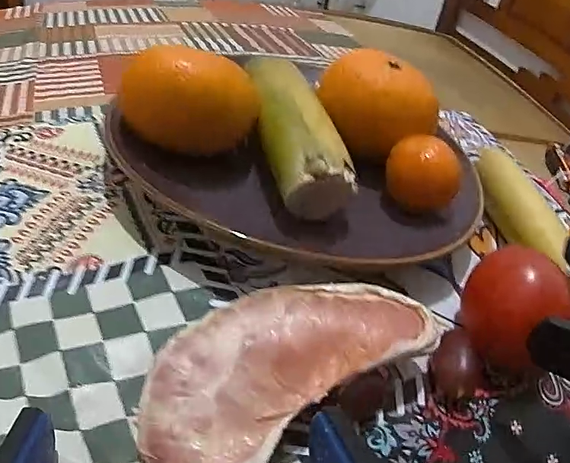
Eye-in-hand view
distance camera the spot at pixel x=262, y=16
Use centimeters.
116.4 centimeters
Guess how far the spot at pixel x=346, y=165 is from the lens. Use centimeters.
18.6 centimeters
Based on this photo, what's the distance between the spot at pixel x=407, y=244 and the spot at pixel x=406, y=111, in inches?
2.8 inches
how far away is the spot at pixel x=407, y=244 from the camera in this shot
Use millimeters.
195 millimeters
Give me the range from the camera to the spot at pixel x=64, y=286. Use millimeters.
160 millimeters
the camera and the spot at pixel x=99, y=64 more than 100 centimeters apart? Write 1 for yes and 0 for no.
0
